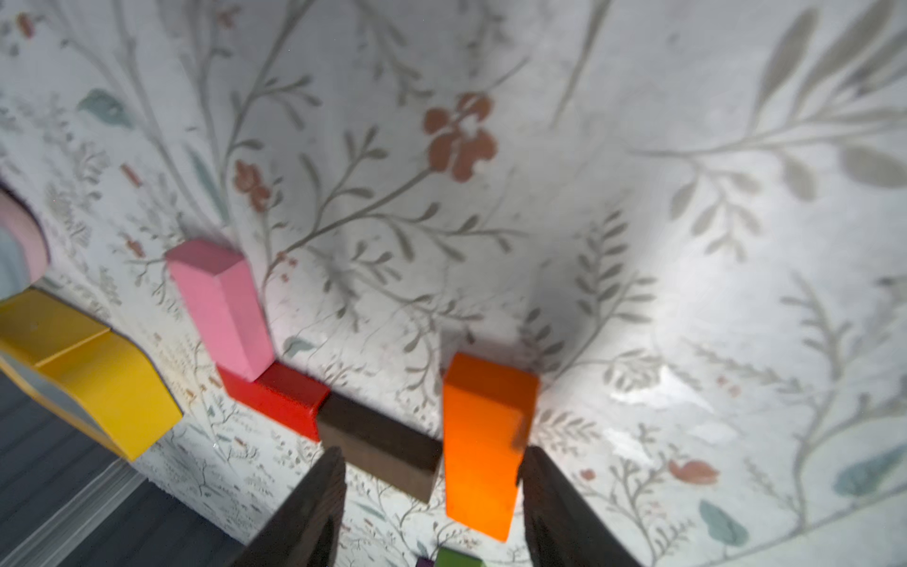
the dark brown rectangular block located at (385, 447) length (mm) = 61
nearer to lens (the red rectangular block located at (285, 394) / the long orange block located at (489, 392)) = long orange block
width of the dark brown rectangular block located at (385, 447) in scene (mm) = 28
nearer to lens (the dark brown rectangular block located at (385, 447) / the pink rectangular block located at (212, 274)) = pink rectangular block
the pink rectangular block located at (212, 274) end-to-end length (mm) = 64
